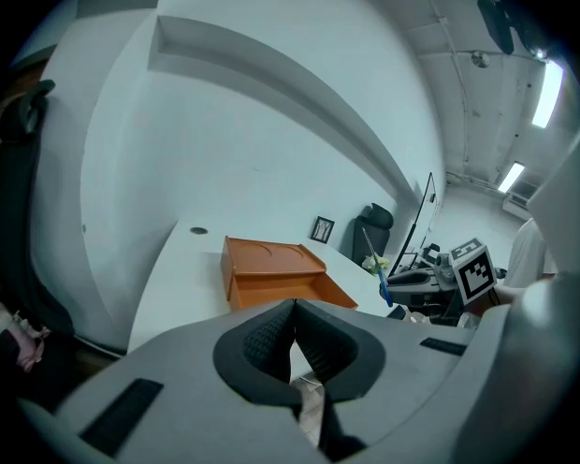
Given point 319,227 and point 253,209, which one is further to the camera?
point 319,227

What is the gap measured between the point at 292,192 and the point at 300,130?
1.192 feet

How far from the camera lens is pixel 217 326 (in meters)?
0.065

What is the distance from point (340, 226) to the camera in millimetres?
1169

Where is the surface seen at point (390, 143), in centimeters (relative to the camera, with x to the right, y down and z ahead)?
(80.4, -72.0, 87.9)

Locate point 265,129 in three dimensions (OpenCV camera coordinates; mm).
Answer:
(-127, -514, 614)

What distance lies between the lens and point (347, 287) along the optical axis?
1.720 feet

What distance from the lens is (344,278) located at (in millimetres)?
597

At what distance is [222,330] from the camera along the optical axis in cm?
6.1

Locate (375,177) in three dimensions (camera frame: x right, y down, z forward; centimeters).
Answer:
(81.4, -52.7, 117.2)

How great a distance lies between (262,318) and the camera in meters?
0.077

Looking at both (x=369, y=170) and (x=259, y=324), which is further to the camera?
(x=369, y=170)

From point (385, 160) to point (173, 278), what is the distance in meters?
1.554

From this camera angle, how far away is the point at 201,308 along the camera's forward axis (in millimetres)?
252

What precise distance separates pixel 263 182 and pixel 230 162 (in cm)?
19.6

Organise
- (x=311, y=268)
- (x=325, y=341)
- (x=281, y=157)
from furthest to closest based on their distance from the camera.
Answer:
(x=281, y=157)
(x=311, y=268)
(x=325, y=341)

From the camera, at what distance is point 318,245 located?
952mm

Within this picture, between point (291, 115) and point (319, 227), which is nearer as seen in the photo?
point (291, 115)

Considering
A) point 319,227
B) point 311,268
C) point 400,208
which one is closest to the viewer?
point 311,268

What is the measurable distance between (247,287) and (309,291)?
0.191 metres

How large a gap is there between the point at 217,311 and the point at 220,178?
581 mm

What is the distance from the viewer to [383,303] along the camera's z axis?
46.4 cm

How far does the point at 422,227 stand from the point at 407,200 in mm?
552
